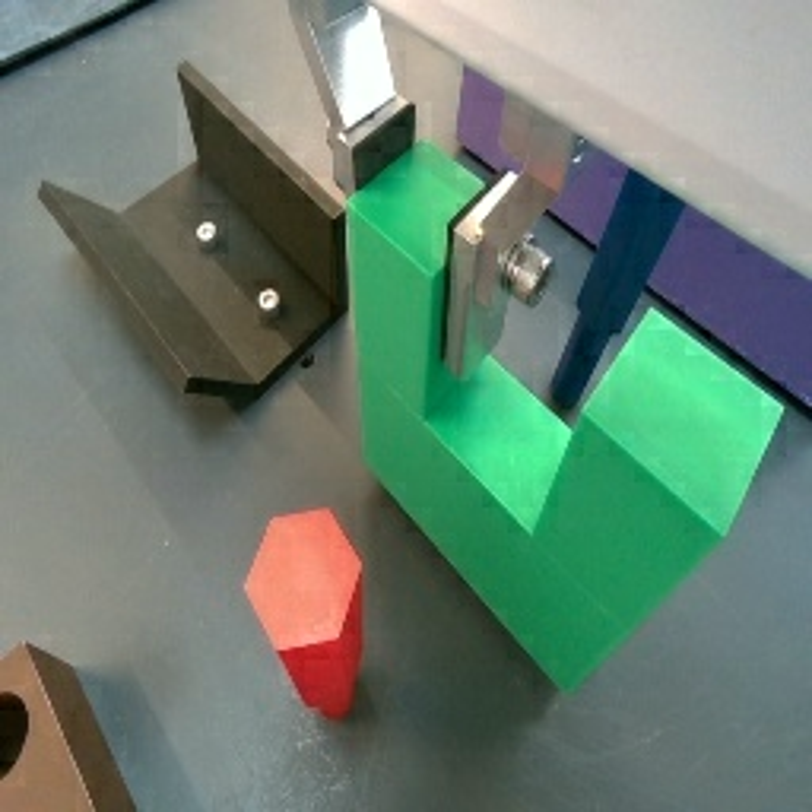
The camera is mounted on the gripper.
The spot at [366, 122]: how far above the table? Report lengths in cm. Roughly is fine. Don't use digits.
eleven centimetres
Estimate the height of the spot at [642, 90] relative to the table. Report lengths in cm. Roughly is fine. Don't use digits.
sixteen centimetres
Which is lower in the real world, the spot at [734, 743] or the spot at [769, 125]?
the spot at [734, 743]
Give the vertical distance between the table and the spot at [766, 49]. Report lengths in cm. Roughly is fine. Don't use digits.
seventeen centimetres
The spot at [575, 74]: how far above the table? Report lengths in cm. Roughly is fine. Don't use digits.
sixteen centimetres
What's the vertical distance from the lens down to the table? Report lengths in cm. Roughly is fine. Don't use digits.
nineteen centimetres
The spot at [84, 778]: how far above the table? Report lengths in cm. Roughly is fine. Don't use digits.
three centimetres
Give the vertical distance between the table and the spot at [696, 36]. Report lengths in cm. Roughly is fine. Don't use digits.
seventeen centimetres
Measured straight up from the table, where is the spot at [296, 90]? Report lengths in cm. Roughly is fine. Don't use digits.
zero centimetres
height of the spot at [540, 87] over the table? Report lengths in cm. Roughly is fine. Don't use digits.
fifteen centimetres
